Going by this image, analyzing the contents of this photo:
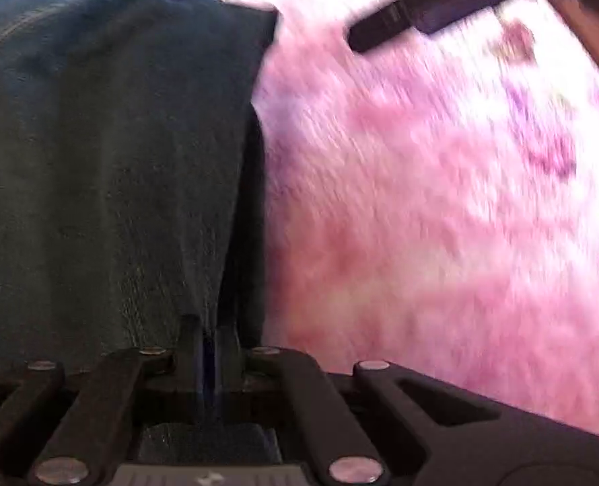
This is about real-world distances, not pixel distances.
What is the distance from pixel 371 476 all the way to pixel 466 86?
0.223m

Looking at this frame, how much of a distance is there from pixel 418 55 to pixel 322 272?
0.427 feet

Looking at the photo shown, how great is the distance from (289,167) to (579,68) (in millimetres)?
191

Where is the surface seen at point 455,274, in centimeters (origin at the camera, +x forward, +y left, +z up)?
(20.7, -6.7, -1.4)

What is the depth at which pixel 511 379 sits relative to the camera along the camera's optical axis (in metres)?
0.192

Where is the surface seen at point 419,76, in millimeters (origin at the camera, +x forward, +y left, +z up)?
(242, -63, 84)

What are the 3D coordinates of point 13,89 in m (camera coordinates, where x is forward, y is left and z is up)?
(0.201, 0.133, 0.073)

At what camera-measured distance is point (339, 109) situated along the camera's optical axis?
0.233 metres

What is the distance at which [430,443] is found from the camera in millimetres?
72

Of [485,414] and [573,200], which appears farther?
[573,200]

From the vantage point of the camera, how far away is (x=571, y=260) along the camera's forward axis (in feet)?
0.691

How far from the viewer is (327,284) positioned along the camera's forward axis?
0.204 metres

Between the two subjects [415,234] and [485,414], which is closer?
[485,414]

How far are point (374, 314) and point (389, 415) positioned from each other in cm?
11.7

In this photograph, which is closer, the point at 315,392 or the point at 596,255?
the point at 315,392

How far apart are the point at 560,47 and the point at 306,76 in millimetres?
164

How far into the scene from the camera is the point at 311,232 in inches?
8.33

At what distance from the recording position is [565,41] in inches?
10.35

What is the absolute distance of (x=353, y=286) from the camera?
203 millimetres

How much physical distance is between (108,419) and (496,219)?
0.624 feet

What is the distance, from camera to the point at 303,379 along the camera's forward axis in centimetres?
9.3
